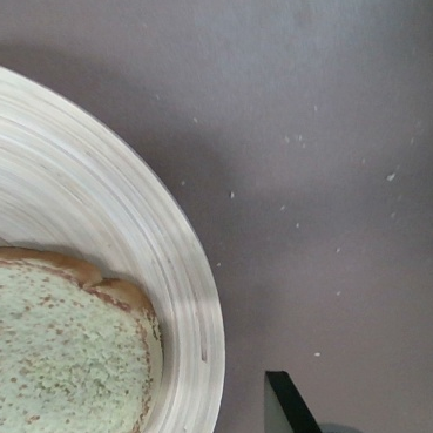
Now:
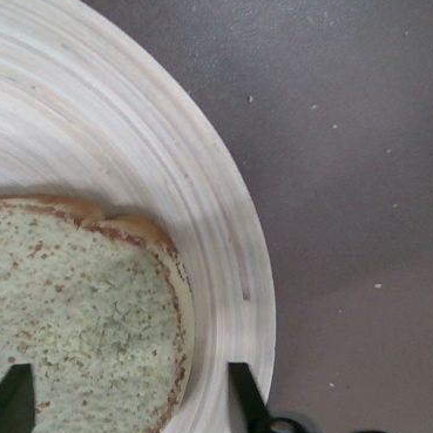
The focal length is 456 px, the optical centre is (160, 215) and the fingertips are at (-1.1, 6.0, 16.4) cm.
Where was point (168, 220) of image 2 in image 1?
[151, 289]
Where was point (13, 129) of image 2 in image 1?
[39, 201]
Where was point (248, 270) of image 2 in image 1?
[207, 339]
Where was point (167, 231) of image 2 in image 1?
[149, 297]
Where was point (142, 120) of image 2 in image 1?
[140, 215]
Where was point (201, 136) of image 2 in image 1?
[183, 237]
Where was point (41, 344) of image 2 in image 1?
[39, 371]
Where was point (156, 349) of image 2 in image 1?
[128, 389]
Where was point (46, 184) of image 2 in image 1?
[58, 245]
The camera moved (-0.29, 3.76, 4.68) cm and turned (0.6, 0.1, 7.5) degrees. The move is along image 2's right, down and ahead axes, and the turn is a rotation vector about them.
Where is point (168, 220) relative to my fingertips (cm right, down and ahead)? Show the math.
Match in image 1: (151, 289)
Lens distortion: small
Without the rotation = (151, 289) rotated by (-0.6, -0.1, -7.5) degrees = (160, 294)
Parallax in y = 294 - 220 = 74 px
Pixels from centre = 294 - 215 = 79 px
Depth = (focal length * move down - pixels from centre * move ahead) / parallax = (456 * 3.76 - 79 * 4.68) / 74 = (1714.56 - 369.72) / 74 = 1344.84 / 74 = 18.2 cm
Right of the camera = (x - centre x) * depth / focal length = (168 - 160) * 18.2 / 456 = 0.3 cm
Down from the camera = (y - centre y) * depth / focal length = (220 - 215) * 18.2 / 456 = 0.2 cm
Offset = (right, down, depth) - fingertips = (0.3, 0.2, 18.2) - (-1.1, 6.0, 16.4) = (1.4, -5.8, 1.8) cm
Between the fingers? no
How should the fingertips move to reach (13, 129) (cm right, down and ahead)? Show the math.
Match in image 1: (39, 201)
Lens distortion: small
Without the rotation = (39, 201) rotated by (-0.6, -0.1, -7.5) degrees = (38, 222)
Parallax in y = 222 - 129 = 93 px
Pixels from centre = 222 - 215 = 7 px
Depth = (focal length * move down - pixels from centre * move ahead) / parallax = (456 * 3.76 - 7 * 4.68) / 93 = (1714.56 - 32.76) / 93 = 1681.8 / 93 = 18.1 cm
Right of the camera = (x - centre x) * depth / focal length = (13 - 160) * 18.1 / 456 = -5.8 cm
Down from the camera = (y - centre y) * depth / focal length = (129 - 215) * 18.1 / 456 = -3.4 cm
Offset = (right, down, depth) - fingertips = (-5.8, -3.4, 18.1) - (-1.1, 6.0, 16.4) = (-4.7, -9.4, 1.7) cm
Between the fingers? no
